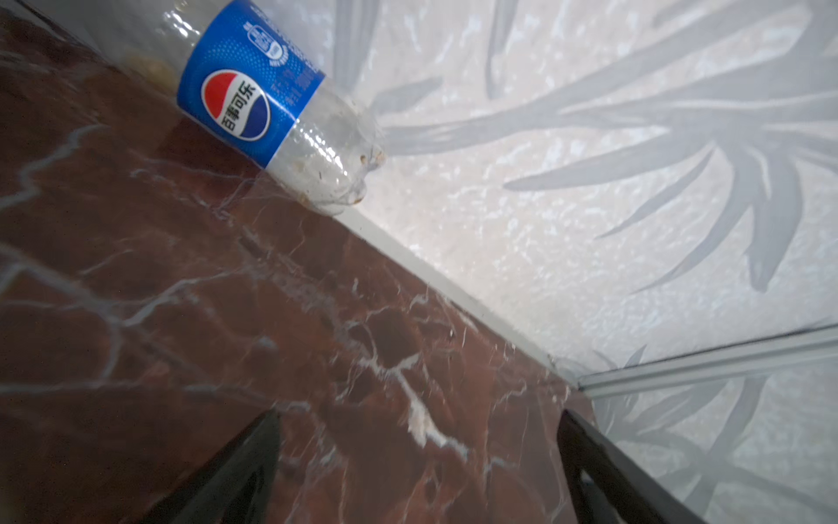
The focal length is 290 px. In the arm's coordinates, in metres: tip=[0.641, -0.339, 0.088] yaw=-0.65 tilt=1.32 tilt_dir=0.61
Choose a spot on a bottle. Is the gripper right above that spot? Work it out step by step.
Bottle: pixel (211, 51)
Going straight down, the gripper lands at: (295, 457)
Gap right in the picture ≈ -0.103 m
Gap up in the picture ≈ 0.117 m
Picture right, in the arm's axes = (cos(yaw), sin(yaw)) = (cos(-0.65), sin(-0.65)) = (0.796, -0.605)
Picture up, in the arm's axes = (-sin(yaw), cos(yaw)) = (0.605, 0.796)
Move = gap right · picture right + gap up · picture up = -0.103 · (0.796, -0.605) + 0.117 · (0.605, 0.796) = (-0.011, 0.155) m
Target = tip + move = (0.641, -0.339) + (-0.011, 0.155) = (0.630, -0.184) m
Distance to move = √((-0.011)² + 0.155²) = 0.155 m
Lined up (within 0.02 m)? 0.155 ≥ 0.02, so no
